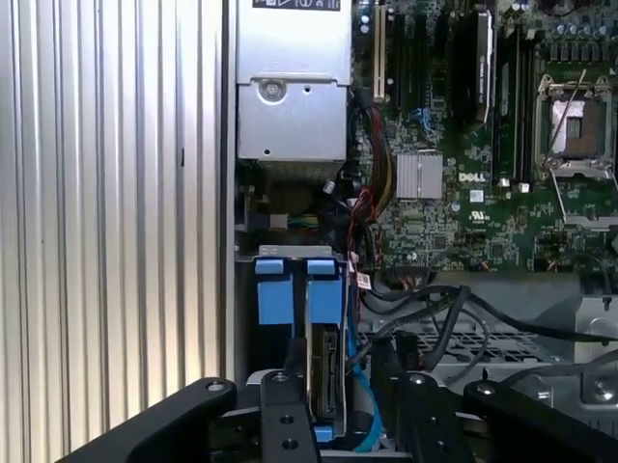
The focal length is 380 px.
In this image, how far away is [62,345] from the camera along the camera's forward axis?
372 mm

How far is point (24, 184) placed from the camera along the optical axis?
365 mm

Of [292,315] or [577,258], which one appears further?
[577,258]

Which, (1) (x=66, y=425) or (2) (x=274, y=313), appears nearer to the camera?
(2) (x=274, y=313)

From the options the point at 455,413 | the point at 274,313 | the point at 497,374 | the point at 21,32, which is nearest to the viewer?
the point at 455,413

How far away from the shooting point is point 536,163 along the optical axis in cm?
37.3

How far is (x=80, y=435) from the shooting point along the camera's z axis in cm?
37.2

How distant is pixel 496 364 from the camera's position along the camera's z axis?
30.0 centimetres

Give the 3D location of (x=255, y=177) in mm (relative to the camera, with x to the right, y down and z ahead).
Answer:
(-35, -40, 253)

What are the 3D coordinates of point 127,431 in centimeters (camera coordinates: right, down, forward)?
(-4.2, 4.6, 8.8)

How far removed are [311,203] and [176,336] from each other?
0.19 m

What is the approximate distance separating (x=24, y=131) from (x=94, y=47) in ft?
0.34

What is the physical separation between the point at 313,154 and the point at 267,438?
16.3 centimetres

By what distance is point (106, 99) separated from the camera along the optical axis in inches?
14.47

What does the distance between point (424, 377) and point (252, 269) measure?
141mm

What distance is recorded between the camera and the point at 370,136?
0.992 ft

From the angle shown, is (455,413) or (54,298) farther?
(54,298)

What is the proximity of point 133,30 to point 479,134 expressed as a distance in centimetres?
35.1

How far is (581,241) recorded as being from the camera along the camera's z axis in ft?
1.25

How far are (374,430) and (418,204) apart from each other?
21.3 cm

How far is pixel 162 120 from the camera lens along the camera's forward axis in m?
0.37

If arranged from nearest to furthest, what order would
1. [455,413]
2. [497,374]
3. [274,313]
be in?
[455,413] → [274,313] → [497,374]

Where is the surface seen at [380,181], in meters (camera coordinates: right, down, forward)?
(0.058, -0.044, 0.304)
